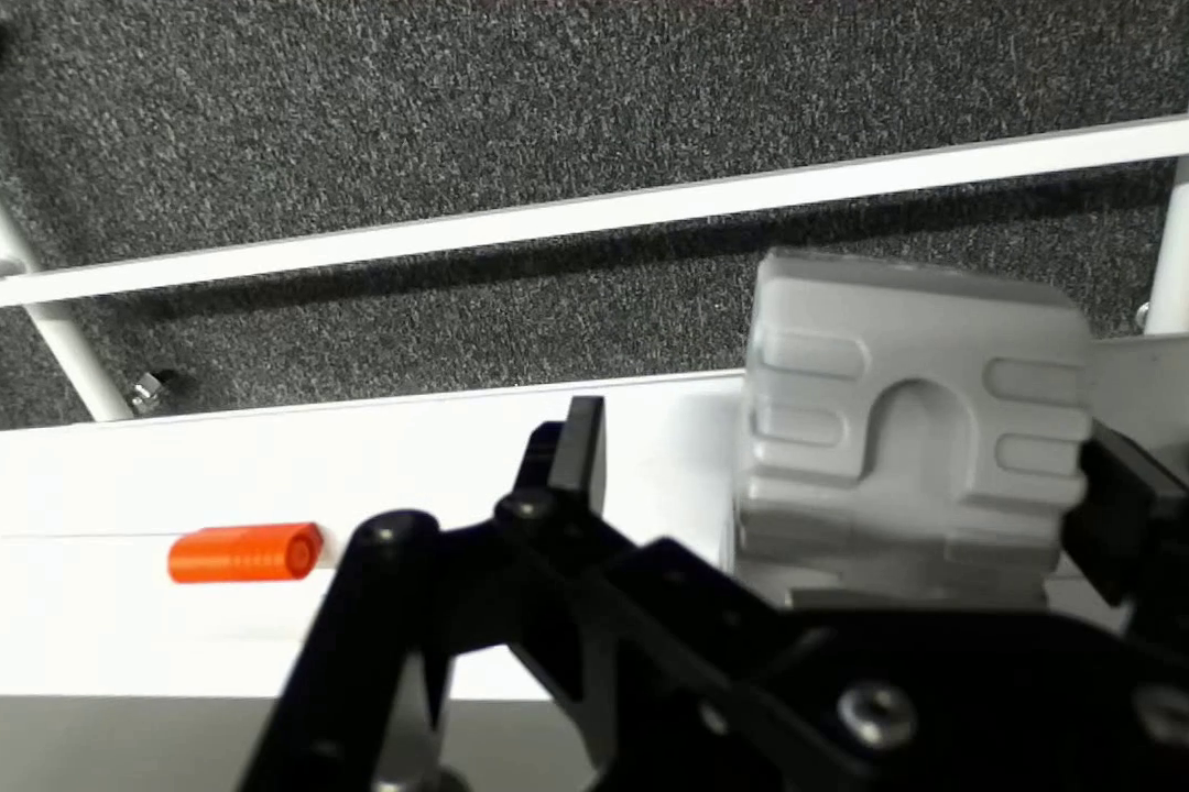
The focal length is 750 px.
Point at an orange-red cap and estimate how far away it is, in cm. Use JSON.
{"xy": [247, 552], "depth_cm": 22.8}
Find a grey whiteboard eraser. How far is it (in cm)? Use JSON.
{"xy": [915, 352], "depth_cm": 13.9}
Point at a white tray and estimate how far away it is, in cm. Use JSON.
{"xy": [486, 462], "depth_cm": 22.2}
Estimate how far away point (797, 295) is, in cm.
14.4
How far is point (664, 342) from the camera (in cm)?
94.0
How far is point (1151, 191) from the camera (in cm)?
76.9
